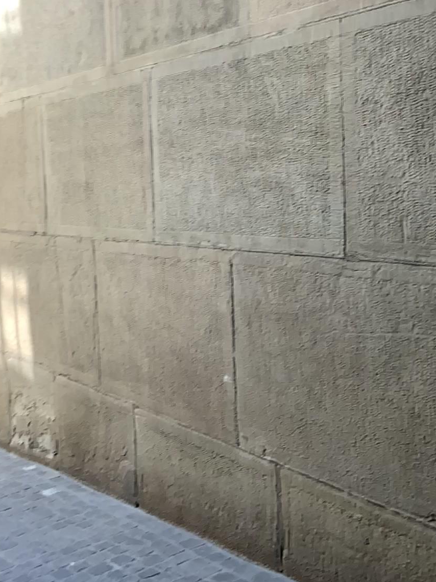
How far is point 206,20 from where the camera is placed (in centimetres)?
370

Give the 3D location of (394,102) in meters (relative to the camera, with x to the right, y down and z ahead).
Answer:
(0.61, -0.65, 2.86)

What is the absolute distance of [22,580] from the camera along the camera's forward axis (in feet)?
12.8

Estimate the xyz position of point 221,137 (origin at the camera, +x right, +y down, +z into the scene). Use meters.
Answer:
(0.02, -0.68, 3.68)

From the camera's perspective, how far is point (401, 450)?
303cm

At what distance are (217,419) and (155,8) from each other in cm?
202

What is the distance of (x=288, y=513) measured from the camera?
359 centimetres

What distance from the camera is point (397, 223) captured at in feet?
9.58

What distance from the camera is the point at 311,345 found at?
11.0ft

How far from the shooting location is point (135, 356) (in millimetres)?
4520

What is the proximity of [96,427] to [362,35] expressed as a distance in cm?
295

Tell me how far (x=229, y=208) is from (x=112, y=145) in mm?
1111

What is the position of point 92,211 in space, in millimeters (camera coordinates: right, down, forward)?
(-719, -453, 4757)

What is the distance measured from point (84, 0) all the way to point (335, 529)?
313cm

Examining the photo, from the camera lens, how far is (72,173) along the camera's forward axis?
16.2ft

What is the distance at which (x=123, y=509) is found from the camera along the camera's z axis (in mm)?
4649
